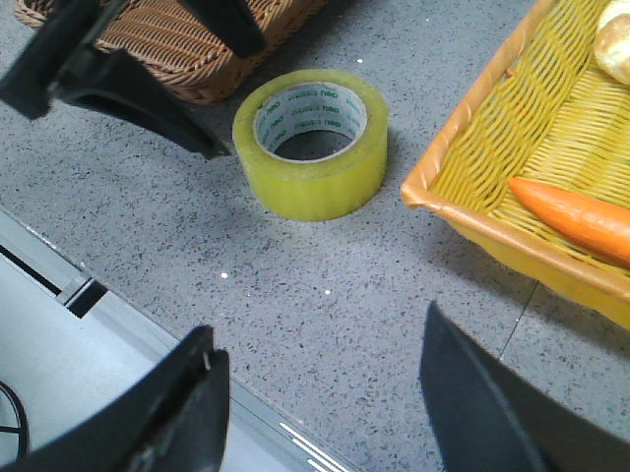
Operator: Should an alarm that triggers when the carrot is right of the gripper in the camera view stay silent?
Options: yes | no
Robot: no
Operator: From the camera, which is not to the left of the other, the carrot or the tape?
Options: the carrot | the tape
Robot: the carrot
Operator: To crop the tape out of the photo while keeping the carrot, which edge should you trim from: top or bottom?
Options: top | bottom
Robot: top
